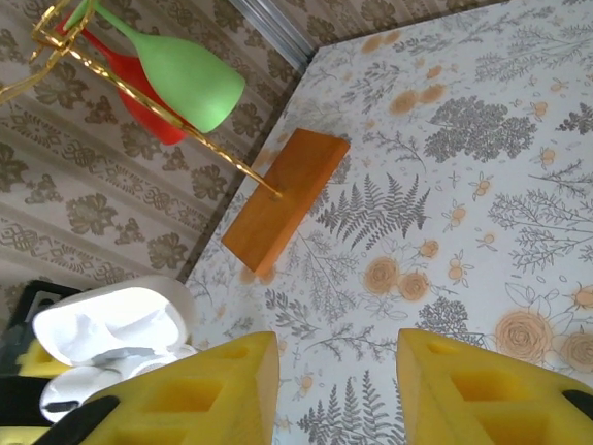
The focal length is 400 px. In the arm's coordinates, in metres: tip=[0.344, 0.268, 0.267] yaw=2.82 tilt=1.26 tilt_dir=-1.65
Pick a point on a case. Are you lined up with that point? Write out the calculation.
Case: at (107, 337)
Spot straight below the gripper: below the image
Offset right in the image ≈ -0.064 m
Offset up in the image ≈ 0.012 m
Image right, in the arm's axes = (cos(yaw), sin(yaw)) = (cos(2.82), sin(2.82)) = (-0.949, 0.316)
Image up, in the arm's axes = (-sin(yaw), cos(yaw)) = (-0.316, -0.949)
Move = offset right · image right + offset up · image up = -0.064 · (-0.949, 0.316) + 0.012 · (-0.316, -0.949) = (0.057, -0.032) m
Target = tip + move = (0.344, 0.268) + (0.057, -0.032) = (0.401, 0.236) m
Distance to move = √(0.057² + (-0.032)²) = 0.065 m
Lined up (within 0.02 m)? 0.065 ≥ 0.02, so no
